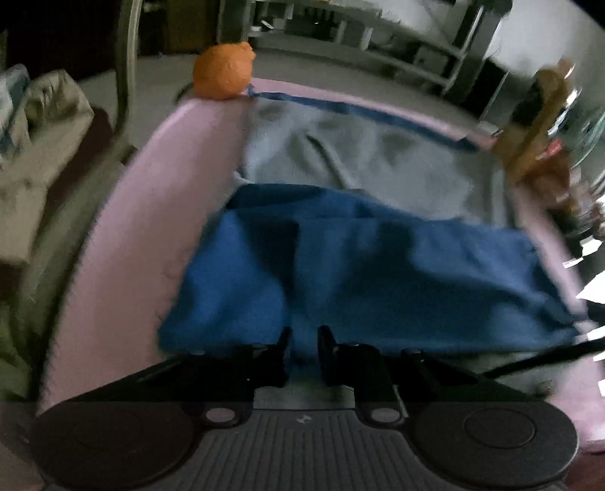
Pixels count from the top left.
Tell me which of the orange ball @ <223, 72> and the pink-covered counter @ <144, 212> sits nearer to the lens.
the pink-covered counter

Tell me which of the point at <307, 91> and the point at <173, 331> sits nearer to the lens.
the point at <173, 331>

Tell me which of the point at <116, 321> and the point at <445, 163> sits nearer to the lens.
the point at <116, 321>

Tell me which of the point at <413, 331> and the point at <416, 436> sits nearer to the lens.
the point at <416, 436>

